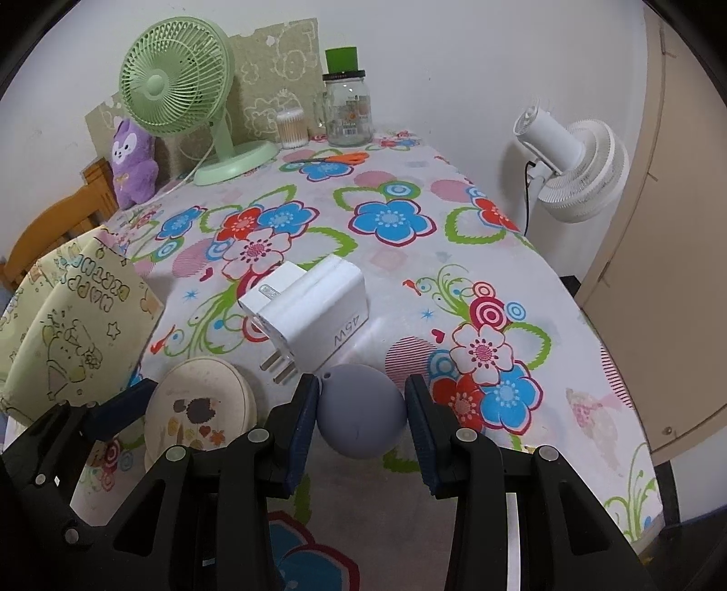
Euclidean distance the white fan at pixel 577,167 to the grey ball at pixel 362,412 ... 65 centimetres
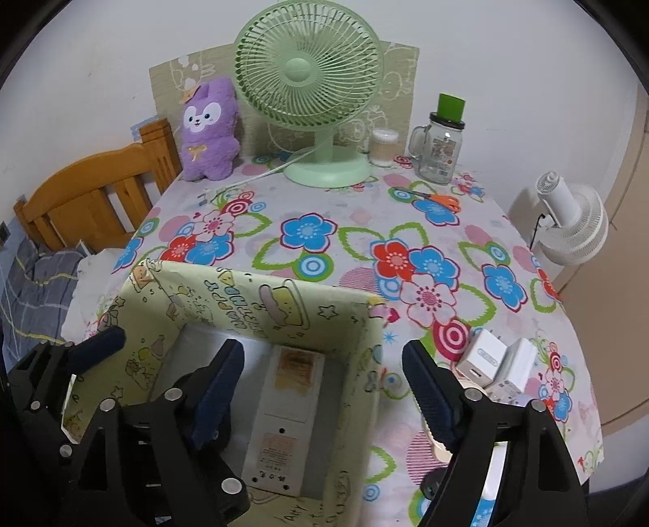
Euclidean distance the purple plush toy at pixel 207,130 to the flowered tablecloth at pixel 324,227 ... 31 centimetres
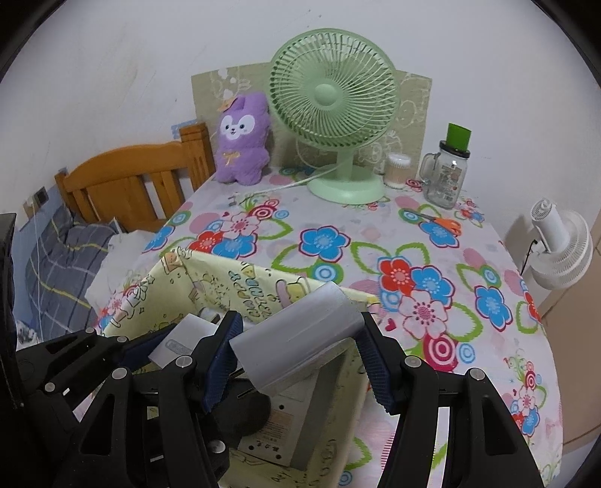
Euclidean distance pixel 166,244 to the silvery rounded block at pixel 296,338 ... 36 centimetres
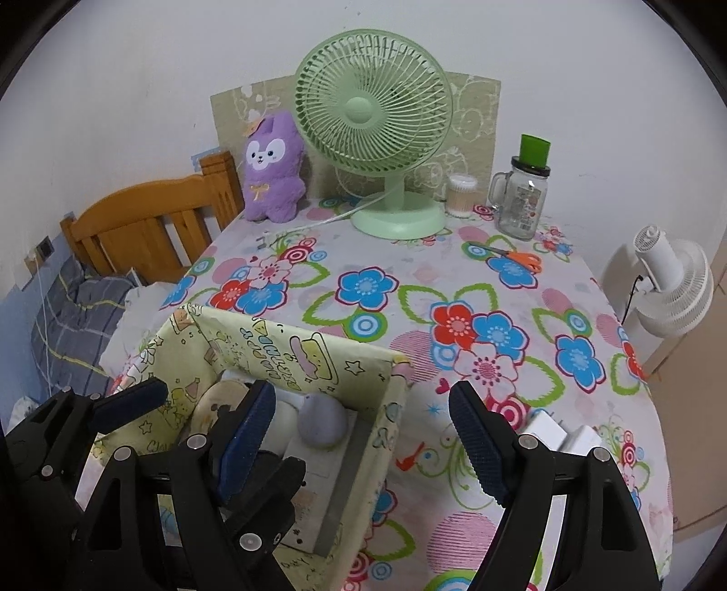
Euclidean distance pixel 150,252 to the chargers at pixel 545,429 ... 101 centimetres
